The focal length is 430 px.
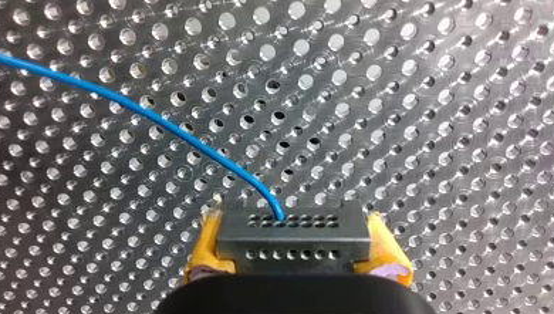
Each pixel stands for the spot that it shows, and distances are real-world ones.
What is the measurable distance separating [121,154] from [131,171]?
0.043ft

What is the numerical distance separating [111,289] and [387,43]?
271mm

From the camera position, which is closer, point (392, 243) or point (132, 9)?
point (392, 243)

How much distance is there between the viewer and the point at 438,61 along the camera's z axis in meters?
0.246

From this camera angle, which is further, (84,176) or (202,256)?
(84,176)

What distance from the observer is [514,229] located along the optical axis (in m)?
0.283

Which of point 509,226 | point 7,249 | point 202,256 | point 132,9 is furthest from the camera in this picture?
point 7,249

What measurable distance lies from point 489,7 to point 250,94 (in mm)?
141

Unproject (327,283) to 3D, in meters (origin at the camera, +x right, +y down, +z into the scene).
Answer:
(0.011, 0.027, 0.089)

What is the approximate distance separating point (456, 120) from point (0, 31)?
279 mm

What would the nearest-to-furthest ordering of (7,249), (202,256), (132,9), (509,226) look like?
(202,256) < (132,9) < (509,226) < (7,249)

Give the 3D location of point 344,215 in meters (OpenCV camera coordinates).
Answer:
(0.021, 0.018, 0.130)

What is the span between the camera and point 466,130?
260 mm

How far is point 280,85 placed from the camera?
0.260 meters

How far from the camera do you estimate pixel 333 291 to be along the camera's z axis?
0.087 m

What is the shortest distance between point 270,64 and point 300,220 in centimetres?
14.8

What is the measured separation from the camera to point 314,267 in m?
0.122

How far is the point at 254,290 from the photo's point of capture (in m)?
0.088

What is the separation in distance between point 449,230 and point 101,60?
25.0 cm

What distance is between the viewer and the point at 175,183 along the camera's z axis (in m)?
0.294

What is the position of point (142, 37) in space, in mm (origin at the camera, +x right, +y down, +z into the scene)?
(-79, -70, 256)

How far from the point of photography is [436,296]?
31.1cm

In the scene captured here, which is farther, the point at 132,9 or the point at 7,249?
the point at 7,249
